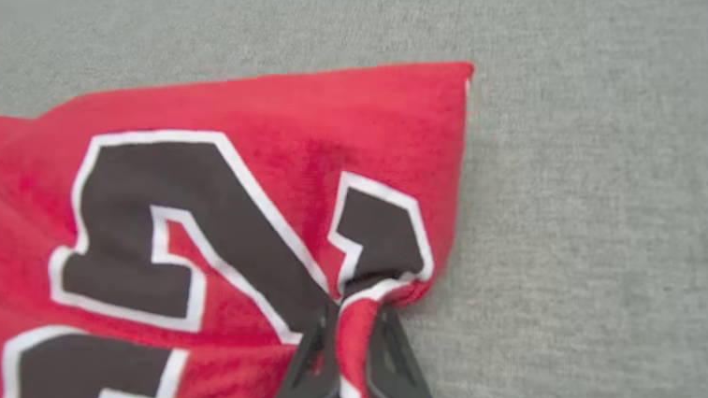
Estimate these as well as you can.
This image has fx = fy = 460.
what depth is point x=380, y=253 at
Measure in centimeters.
9.3 cm
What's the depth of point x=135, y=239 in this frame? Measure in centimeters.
9.5 cm
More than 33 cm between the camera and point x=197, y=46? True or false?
false
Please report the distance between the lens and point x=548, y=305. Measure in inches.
3.8 in
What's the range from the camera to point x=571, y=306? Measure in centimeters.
9.6 cm
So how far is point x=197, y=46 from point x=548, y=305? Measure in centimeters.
16.7 cm
